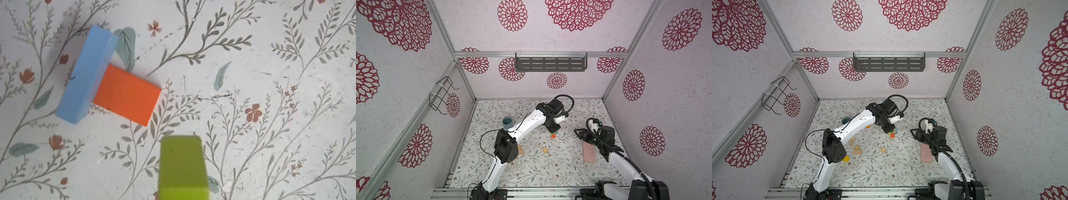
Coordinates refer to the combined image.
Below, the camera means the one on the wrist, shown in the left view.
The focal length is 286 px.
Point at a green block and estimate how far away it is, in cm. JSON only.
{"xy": [183, 182], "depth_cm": 8.4}
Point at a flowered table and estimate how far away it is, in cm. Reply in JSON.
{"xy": [311, 101], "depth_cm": 23.7}
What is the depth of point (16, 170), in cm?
23.0
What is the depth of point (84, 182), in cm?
23.3
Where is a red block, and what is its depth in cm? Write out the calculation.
Pixel: (127, 94)
Edge pixels: (118, 115), (137, 76)
Size in pixels = √((137 − 118)² + (115 − 76)²) = 43 px
Actual size ≈ 3.1 cm
Depth = focal length × actual size / size in pixels = 286 × 3.1 / 43 = 20.6 cm
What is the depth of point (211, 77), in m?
0.231
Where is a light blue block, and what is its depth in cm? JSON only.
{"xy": [87, 74], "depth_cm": 18.4}
